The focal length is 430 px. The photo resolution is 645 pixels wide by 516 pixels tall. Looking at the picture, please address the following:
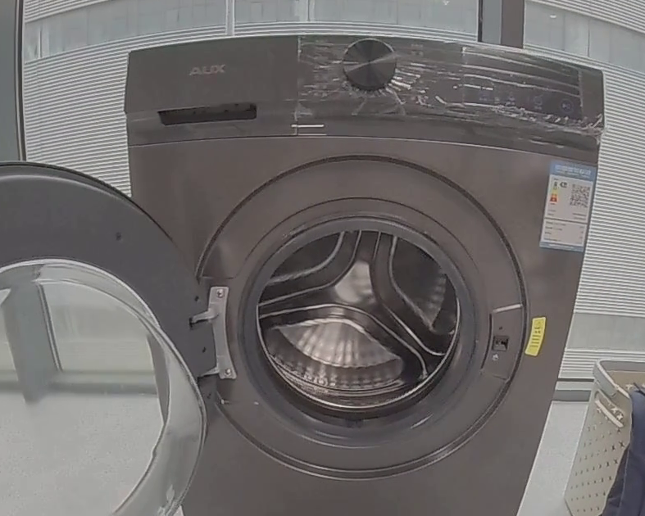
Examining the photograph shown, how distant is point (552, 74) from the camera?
1.571 feet

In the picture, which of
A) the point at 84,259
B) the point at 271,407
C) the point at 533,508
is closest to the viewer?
the point at 84,259

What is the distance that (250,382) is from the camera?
0.574 metres

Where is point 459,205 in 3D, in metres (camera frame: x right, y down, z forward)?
(0.165, -0.068, 0.520)

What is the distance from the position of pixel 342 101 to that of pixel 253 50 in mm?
119

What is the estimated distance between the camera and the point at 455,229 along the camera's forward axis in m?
0.527

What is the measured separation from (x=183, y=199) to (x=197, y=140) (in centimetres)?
7.3

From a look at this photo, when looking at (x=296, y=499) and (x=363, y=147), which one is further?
(x=296, y=499)

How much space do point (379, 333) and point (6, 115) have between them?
1324 mm

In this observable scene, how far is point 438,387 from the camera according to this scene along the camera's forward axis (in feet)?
1.891

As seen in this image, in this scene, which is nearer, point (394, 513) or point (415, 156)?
point (415, 156)

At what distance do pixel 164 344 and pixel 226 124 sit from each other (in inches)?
10.47

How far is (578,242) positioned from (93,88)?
1.360 meters

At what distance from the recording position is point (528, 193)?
1.654ft

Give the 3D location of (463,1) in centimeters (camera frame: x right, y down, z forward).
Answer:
(39.3, -77.2, 118.5)

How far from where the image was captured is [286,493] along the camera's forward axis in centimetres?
59.7

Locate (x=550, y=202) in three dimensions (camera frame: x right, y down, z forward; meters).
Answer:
(0.278, -0.080, 0.504)

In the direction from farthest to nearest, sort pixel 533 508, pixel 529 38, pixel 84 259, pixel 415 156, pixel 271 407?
pixel 529 38 → pixel 533 508 → pixel 271 407 → pixel 415 156 → pixel 84 259

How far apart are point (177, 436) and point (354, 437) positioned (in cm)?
27.3

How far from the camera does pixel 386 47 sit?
478 millimetres

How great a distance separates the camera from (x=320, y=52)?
0.491m

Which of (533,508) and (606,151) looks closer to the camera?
(533,508)

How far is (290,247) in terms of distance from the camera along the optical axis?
536 mm
